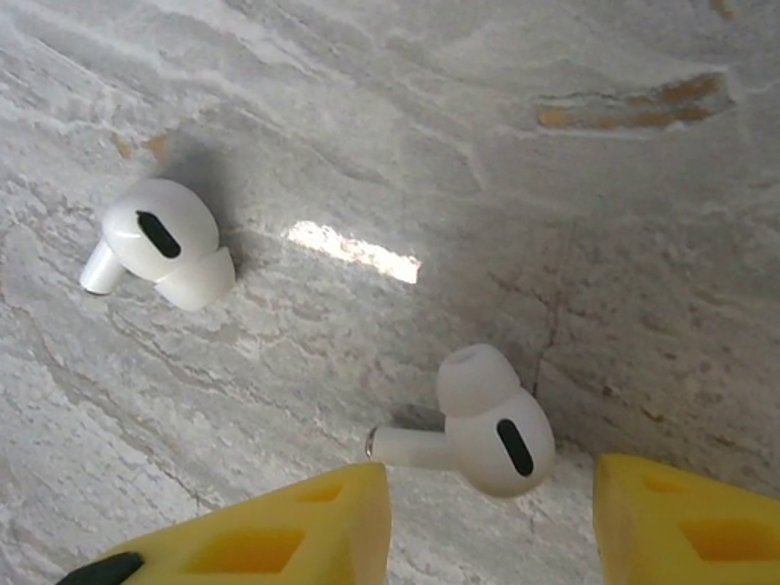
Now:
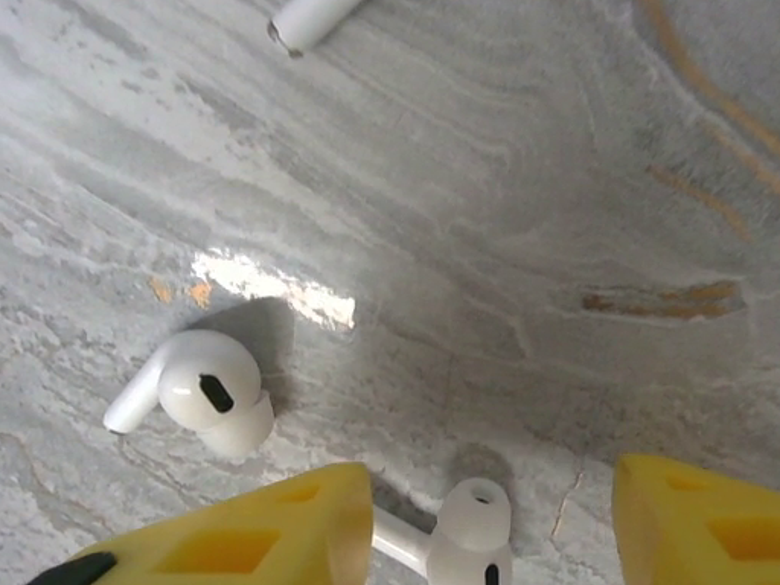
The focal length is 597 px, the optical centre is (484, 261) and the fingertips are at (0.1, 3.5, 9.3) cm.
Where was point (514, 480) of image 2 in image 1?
[483, 339]
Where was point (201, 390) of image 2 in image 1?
[142, 230]
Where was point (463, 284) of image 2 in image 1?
[408, 108]
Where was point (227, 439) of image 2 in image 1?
[186, 291]
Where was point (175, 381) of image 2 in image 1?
[117, 222]
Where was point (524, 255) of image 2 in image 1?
[469, 65]
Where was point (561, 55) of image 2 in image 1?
out of view
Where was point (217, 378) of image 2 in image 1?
[155, 216]
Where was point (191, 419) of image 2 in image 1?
[145, 268]
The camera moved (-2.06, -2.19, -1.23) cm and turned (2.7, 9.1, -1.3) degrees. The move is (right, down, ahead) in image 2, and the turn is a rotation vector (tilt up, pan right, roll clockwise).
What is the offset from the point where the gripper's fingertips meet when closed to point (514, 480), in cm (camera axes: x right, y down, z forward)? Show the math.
In image 1: (483, 339)
Lens distortion: small
Corrected for the turn = (483, 339) rotated by (-2.7, -9.1, 1.3) degrees = (385, 368)
Disparity in x = 385 - 514 = -129 px
Pixels from centre = 385 - 484 = -99 px
Depth = (focal length · move right - pixels from centre · move ahead) / disparity = (597 · (-2.06) - (-99) · (-1.23)) / (-129) = (-1229.82 - 121.77) / (-129) = -1351.59 / (-129) = 10.5 cm
Right of the camera = (x - centre x) · depth / focal length = (514 - 484) · 10.5 / 597 = 0.5 cm
Down from the camera = (y - centre y) · depth / focal length = (480 - 261) · 10.5 / 597 = 3.9 cm
From the fingertips = (right, down, depth) - fingertips = (0.5, 3.9, 10.5) - (0.1, 3.5, 9.3) = (0.4, 0.4, 1.2) cm
If I closed now, would that point be between the fingertips? maybe
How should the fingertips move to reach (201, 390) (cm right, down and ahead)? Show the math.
In image 1: (142, 230)
Lens distortion: small
Corrected for the turn = (142, 230) rotated by (-2.7, -9.1, 1.3) degrees = (4, 247)
Disparity in x = 4 - 201 = -197 px
Pixels from centre = 4 - 484 = -480 px
Depth = (focal length · move right - pixels from centre · move ahead) / disparity = (597 · (-2.06) - (-480) · (-1.23)) / (-197) = (-1229.82 - 590.4) / (-197) = -1820.22 / (-197) = 9.2 cm
Right of the camera = (x - centre x) · depth / focal length = (201 - 484) · 9.2 / 597 = -4.4 cm
Down from the camera = (y - centre y) · depth / focal length = (390 - 261) · 9.2 / 597 = 2.0 cm
From the fingertips = (right, down, depth) - fingertips = (-4.4, 2.0, 9.2) - (0.1, 3.5, 9.3) = (-4.5, -1.5, -0.1) cm
If I closed now, would that point be between the fingertips? maybe
